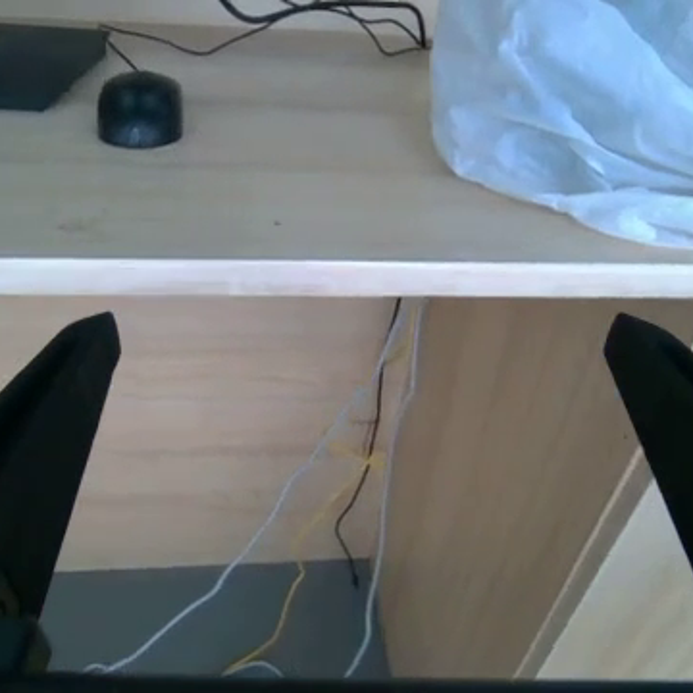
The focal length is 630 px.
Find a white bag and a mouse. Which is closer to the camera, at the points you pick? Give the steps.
White bag: pixel (692, 122), depth ≈ 28.6 cm
Mouse: pixel (139, 97), depth ≈ 37.3 cm
Depths: 28.6 < 37.3
Closer: white bag
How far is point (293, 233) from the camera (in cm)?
29.8
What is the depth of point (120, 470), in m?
1.012
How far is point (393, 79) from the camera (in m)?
0.517
